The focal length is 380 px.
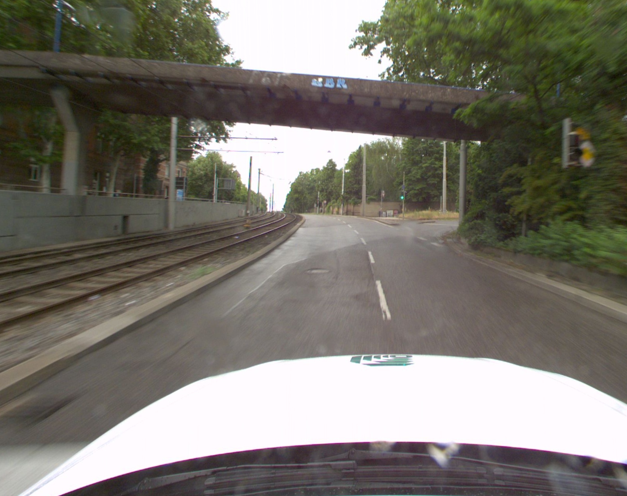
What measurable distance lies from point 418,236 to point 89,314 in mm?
16062

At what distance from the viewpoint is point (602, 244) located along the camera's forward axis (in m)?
6.02

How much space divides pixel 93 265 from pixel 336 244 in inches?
337

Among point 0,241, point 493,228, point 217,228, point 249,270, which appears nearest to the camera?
point 249,270

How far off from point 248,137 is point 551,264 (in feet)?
67.5

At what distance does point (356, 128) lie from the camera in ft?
55.9

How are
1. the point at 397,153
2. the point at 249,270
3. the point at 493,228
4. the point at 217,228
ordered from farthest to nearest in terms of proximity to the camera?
the point at 397,153 → the point at 217,228 → the point at 493,228 → the point at 249,270

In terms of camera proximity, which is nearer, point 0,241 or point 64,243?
point 0,241

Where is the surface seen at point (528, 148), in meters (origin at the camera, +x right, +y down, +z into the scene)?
(6.50, -2.91, 10.29)

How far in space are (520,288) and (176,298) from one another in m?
6.18

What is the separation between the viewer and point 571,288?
607cm

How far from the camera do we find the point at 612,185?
646 centimetres

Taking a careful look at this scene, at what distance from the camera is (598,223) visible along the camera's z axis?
6699mm

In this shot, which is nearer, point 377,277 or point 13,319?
point 13,319

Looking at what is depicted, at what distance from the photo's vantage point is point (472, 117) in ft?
31.8

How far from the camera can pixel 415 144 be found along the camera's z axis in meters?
58.3

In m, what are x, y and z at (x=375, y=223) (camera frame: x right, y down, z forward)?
(5.34, -2.02, 30.90)

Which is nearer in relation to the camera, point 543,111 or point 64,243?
point 543,111

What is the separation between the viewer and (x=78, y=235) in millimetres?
17759

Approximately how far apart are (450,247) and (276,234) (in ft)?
33.4

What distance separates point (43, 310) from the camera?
7.93 meters

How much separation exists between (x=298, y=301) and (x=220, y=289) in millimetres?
2085

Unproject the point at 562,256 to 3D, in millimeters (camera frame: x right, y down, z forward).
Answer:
(5097, 185, 7041)
